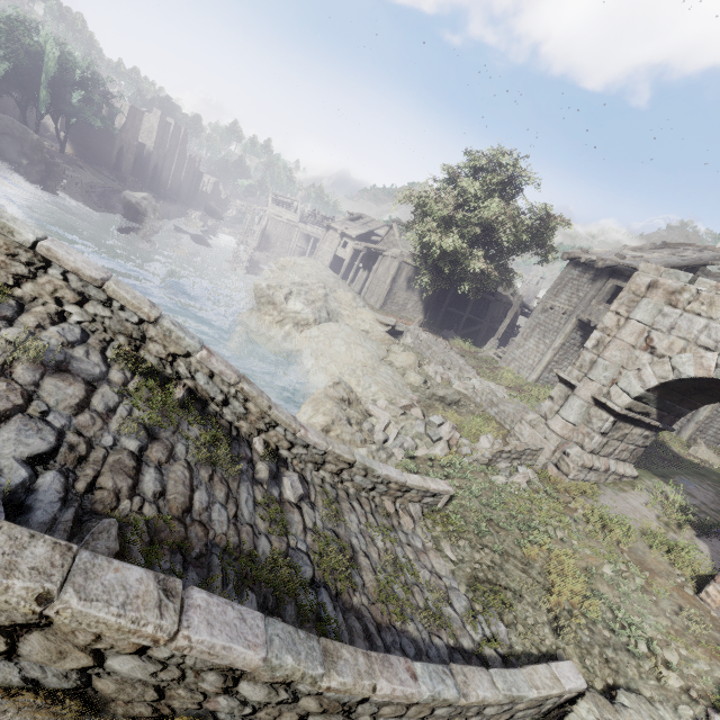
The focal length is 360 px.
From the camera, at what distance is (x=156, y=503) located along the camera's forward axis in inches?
139

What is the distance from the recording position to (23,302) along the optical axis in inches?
166

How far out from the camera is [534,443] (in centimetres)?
1077

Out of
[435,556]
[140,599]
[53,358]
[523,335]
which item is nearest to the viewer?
[140,599]

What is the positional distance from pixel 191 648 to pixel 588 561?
8.56 meters

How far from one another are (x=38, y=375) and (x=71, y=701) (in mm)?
2755

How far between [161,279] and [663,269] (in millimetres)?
23538

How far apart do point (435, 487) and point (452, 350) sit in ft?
52.6

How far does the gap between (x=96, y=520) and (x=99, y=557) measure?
1.03 metres

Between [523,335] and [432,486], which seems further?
[523,335]

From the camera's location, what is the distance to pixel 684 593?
24.3ft

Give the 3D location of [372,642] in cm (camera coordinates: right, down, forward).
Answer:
(17, 363, 462)

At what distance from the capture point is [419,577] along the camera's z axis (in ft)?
20.7

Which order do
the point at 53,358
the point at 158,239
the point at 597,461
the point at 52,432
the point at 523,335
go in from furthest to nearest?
the point at 158,239 → the point at 523,335 → the point at 597,461 → the point at 53,358 → the point at 52,432

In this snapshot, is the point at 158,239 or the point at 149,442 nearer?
the point at 149,442

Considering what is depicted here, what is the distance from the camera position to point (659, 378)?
29.5ft

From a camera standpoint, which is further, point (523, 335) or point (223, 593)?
point (523, 335)

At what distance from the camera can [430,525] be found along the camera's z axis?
7.96 m

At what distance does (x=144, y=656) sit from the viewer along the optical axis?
2232 millimetres

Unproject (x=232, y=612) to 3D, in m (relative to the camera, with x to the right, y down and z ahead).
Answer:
(-0.91, 1.80, 2.57)

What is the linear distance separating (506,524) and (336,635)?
561 cm

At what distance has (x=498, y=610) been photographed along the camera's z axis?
21.4 ft

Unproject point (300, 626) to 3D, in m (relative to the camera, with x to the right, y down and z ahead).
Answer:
(-0.65, 2.94, 3.98)
